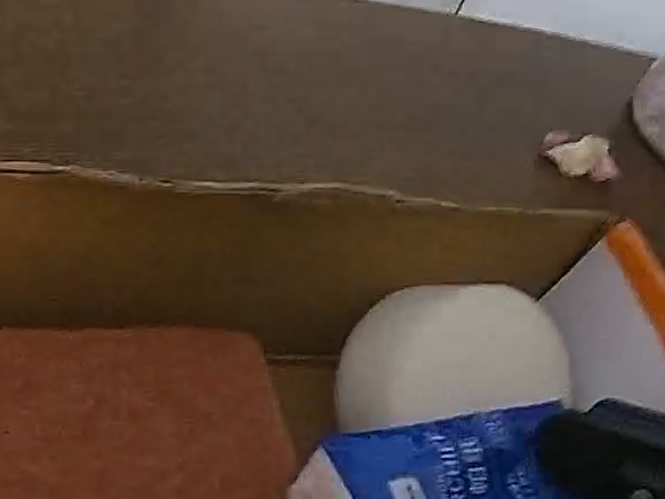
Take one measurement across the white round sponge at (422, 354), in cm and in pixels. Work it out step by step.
Physical size ≈ 5.9 cm
Opposite edges: (338, 367), (560, 334)
Size in the image = √((560 − 338)² + (367 − 334)²) = 224 px
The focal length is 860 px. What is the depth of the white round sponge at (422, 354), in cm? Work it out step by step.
Distance from the camera = focal length × physical size / size in the image = 860 × 5.9 / 224 = 22.7 cm
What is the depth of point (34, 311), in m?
0.194
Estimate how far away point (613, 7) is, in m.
0.799
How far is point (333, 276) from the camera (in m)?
0.220
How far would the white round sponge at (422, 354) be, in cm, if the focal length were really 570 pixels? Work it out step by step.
Distance from the camera = focal length × physical size / size in the image = 570 × 5.9 / 224 = 15.0 cm
